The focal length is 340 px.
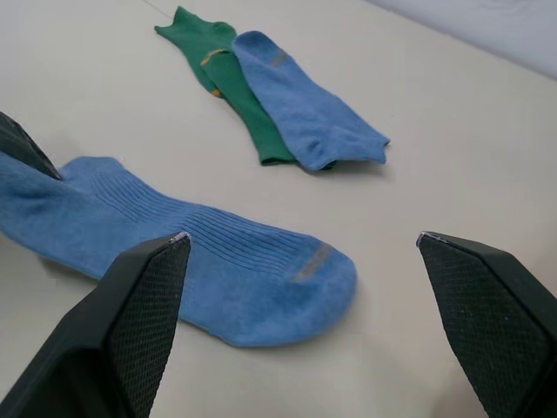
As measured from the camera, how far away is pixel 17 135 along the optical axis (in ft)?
0.676

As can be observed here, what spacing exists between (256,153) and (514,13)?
1.790 ft

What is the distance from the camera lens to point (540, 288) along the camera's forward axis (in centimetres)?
6.6

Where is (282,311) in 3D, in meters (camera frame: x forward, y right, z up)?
(0.196, 0.002, -0.060)

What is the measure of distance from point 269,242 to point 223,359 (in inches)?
3.03

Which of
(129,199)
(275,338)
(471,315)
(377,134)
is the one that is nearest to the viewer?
(471,315)

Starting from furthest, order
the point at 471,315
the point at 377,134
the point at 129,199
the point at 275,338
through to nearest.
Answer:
the point at 377,134, the point at 129,199, the point at 275,338, the point at 471,315

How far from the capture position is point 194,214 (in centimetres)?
23.1

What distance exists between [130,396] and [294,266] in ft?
0.518

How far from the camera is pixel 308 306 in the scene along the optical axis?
19.7 centimetres

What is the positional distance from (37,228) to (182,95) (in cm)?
20.2

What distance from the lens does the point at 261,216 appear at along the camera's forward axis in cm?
24.8

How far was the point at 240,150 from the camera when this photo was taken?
30.1 centimetres

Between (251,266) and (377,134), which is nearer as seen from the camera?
(251,266)

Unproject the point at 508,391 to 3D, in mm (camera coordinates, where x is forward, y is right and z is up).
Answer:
(65, 44, -35)

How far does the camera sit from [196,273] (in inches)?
8.07

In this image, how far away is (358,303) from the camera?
0.207 metres

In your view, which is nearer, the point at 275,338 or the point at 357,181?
the point at 275,338

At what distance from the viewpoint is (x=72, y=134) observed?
0.936ft

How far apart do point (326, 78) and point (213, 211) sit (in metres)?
0.271

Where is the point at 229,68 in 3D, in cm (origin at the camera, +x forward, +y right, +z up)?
(37.5, -5.4, 15.3)

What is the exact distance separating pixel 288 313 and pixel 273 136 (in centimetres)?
17.2
